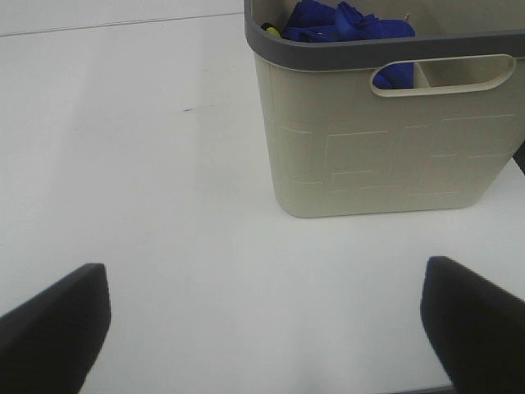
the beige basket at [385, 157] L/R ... right
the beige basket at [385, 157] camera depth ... 13.7 in
